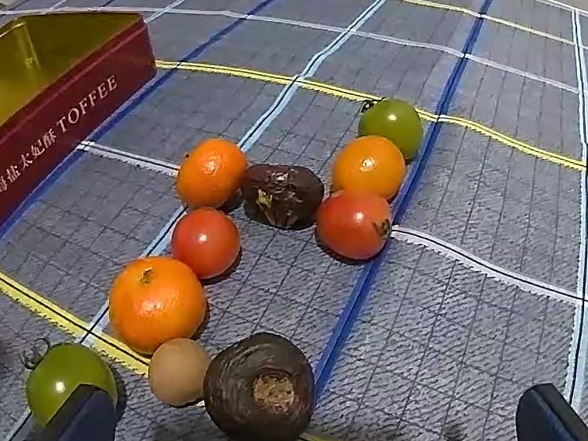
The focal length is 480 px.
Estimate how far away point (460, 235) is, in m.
0.230
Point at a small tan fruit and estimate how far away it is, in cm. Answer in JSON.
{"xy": [178, 365], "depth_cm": 16.5}
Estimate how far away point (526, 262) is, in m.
0.221
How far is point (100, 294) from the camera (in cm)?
21.2
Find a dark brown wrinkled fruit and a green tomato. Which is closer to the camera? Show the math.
Dark brown wrinkled fruit: pixel (260, 386), depth: about 15.7 cm
Green tomato: pixel (390, 118), depth: about 24.7 cm
Compare the depths: 15.7 < 24.7
Closer to the camera: dark brown wrinkled fruit
